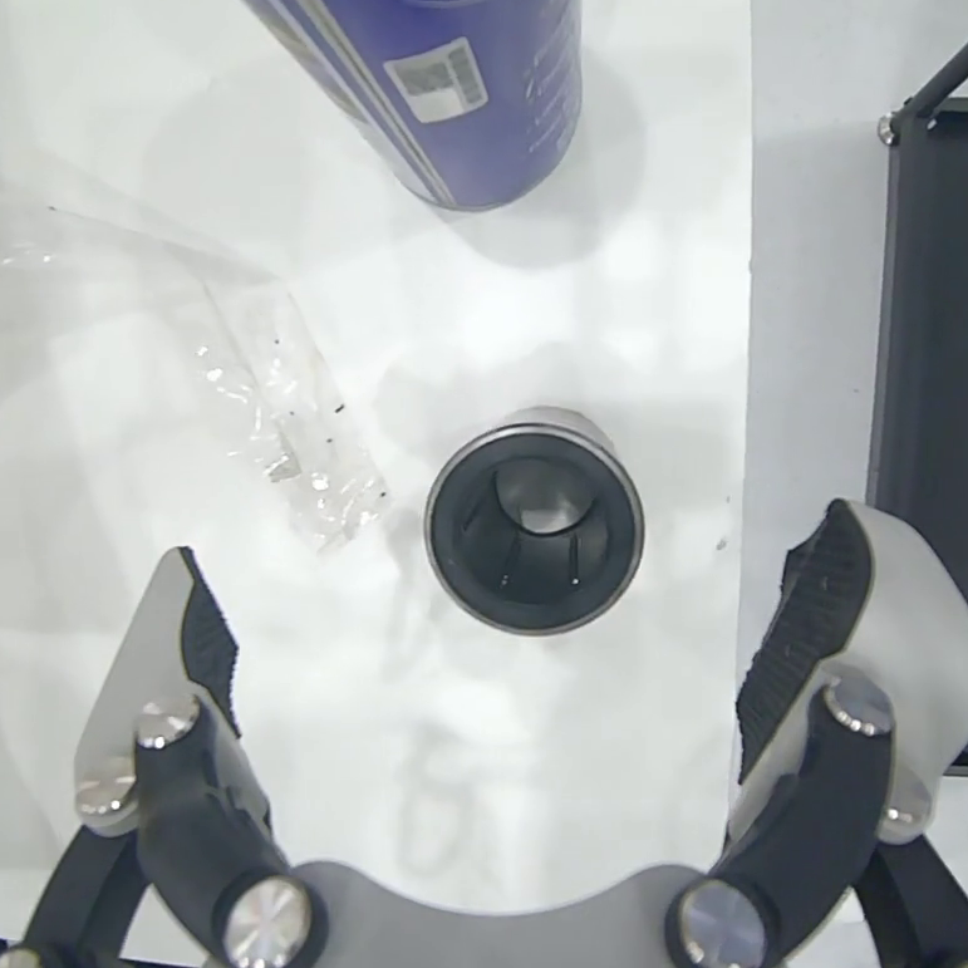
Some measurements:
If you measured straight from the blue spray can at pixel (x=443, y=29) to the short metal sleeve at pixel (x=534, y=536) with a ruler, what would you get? 103 mm
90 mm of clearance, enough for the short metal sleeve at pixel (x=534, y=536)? yes
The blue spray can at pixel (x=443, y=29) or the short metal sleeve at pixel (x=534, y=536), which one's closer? the blue spray can
